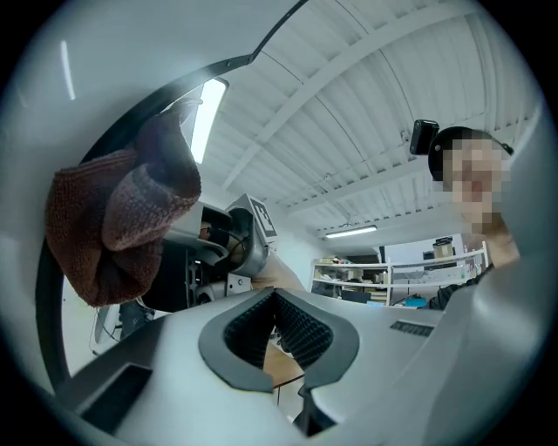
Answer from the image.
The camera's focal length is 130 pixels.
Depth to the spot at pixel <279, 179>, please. 230.2 cm.
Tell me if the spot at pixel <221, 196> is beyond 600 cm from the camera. No.
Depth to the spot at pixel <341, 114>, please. 105.9 cm.
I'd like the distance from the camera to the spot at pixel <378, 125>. 101.7 cm.
